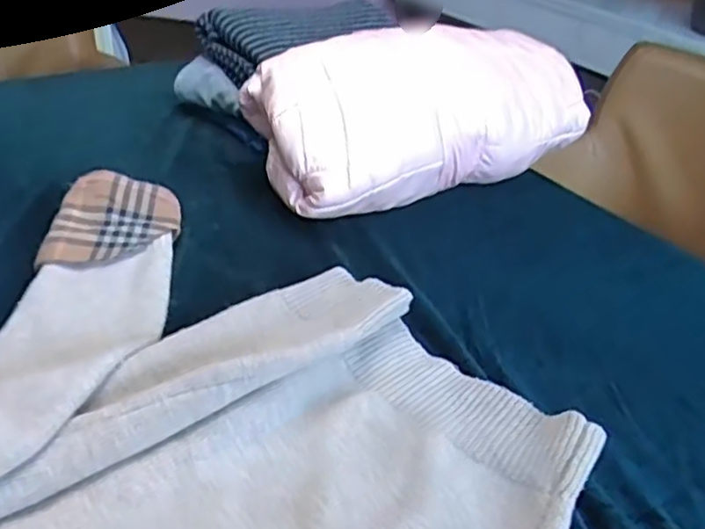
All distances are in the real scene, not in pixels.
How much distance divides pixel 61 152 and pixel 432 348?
0.524 metres

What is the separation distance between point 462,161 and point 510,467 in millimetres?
425

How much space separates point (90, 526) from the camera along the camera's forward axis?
0.378 meters

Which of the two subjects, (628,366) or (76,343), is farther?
(628,366)

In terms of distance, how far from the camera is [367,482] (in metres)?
0.421

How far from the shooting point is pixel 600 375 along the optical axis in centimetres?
56.5

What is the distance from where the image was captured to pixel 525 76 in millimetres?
911

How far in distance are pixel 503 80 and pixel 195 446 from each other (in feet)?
2.082

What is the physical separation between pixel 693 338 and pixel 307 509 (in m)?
0.438

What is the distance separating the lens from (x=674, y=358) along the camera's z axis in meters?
0.609

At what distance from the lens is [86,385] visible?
1.429ft

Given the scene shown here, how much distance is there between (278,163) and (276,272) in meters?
0.125

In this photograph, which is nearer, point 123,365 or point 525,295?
point 123,365

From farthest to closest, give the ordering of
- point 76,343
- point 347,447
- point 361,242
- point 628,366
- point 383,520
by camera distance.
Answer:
1. point 361,242
2. point 628,366
3. point 76,343
4. point 347,447
5. point 383,520

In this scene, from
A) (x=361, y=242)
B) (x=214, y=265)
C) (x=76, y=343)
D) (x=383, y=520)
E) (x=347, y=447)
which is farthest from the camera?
(x=361, y=242)

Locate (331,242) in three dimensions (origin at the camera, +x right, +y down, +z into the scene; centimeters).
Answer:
(-2.1, -2.3, 70.3)

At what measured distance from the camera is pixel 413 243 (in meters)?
0.705

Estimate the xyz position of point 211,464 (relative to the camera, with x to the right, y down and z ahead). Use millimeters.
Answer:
(-88, 125, 424)

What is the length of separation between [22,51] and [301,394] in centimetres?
151.5

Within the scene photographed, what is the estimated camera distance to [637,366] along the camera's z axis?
584mm

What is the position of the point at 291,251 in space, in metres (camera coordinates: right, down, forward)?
(-0.061, -0.013, 0.678)

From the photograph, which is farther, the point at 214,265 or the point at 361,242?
the point at 361,242

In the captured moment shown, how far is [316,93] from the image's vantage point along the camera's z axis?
68.4cm
